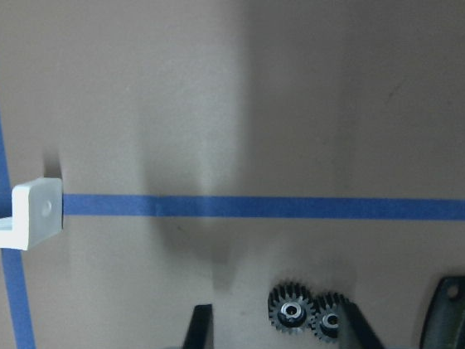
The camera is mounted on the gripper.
Input: Would a 4 cm slot accommodate the gear at 291,310 widthwise?
Output: Yes.
Input: Could you estimate how far the gear at 291,310 is from the camera in cm? A rough figure will do. Digits only.
Output: 18
